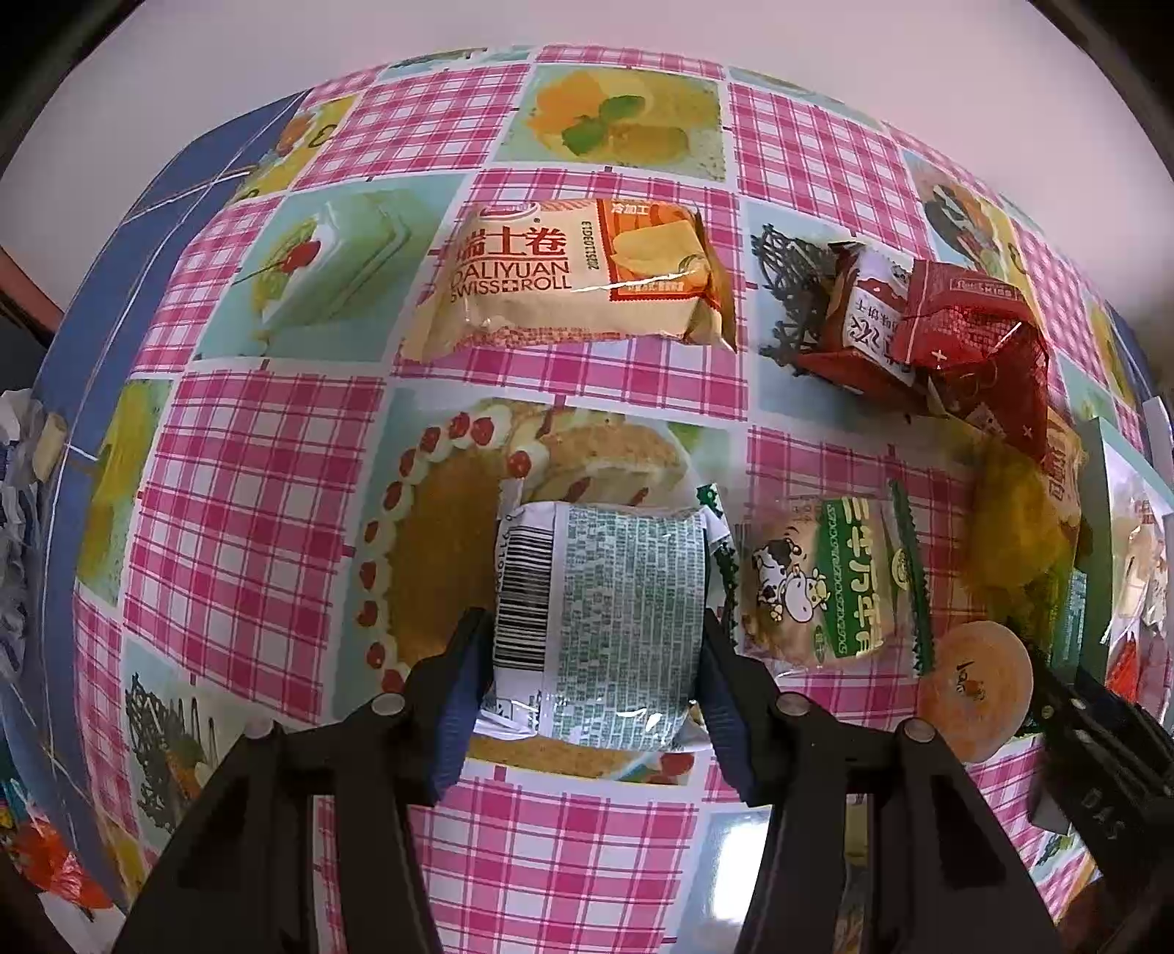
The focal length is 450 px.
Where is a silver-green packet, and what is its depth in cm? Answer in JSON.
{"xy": [599, 610], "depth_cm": 10.0}
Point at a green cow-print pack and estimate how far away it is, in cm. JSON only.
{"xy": [830, 588], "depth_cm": 10.7}
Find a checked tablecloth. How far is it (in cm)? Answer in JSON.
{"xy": [250, 507], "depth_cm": 13.1}
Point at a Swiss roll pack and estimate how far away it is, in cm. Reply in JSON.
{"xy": [573, 276], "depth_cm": 11.3}
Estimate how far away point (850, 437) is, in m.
0.141
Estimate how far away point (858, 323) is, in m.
0.125
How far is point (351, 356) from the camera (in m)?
0.145
